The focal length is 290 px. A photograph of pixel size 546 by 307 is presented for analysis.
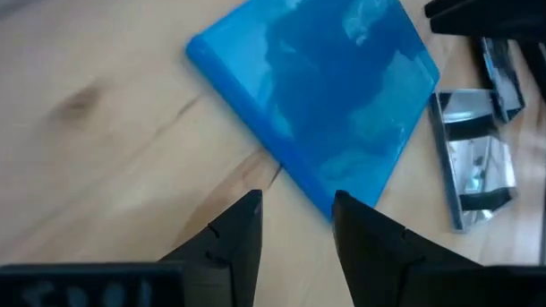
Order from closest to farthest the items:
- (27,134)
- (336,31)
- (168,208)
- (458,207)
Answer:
(27,134), (168,208), (336,31), (458,207)

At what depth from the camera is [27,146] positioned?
98mm

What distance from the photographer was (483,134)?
0.303 meters

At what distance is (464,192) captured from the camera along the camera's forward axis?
26.4 cm

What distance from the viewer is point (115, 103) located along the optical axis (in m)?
0.115

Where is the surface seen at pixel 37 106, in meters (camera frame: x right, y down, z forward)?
(-0.083, -0.016, 0.101)

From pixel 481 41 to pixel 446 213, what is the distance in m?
0.226

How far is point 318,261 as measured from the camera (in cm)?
16.2

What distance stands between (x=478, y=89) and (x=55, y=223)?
382mm

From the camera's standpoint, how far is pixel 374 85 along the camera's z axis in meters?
0.203

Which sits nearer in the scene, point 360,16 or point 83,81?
point 83,81

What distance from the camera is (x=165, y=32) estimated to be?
5.12 inches

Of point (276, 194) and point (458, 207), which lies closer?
point (276, 194)

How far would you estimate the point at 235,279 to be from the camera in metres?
0.063

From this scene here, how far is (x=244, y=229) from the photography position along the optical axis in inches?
2.92

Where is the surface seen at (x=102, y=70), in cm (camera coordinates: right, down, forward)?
(-6.8, -3.3, 11.4)

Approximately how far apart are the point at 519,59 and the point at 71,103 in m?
0.559

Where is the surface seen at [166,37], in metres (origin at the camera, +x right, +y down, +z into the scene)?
(-0.048, -0.053, 0.130)

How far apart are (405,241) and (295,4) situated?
0.492 ft

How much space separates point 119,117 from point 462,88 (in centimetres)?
32.0

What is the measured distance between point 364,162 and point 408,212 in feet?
0.217

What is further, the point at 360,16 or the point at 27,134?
the point at 360,16

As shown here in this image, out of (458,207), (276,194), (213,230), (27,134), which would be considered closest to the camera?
(213,230)
